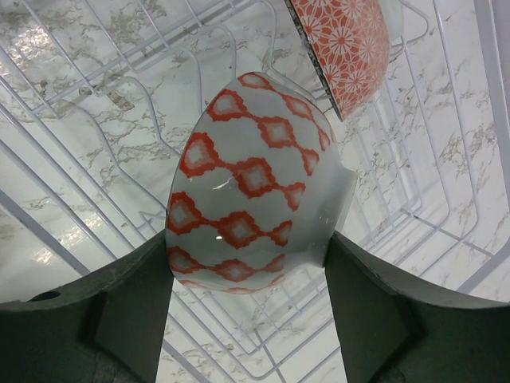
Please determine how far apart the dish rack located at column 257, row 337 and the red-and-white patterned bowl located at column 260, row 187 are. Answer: 29.9cm
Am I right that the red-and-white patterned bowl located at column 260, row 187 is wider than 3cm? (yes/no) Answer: yes
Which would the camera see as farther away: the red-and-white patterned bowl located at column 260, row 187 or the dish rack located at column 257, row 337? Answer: the dish rack
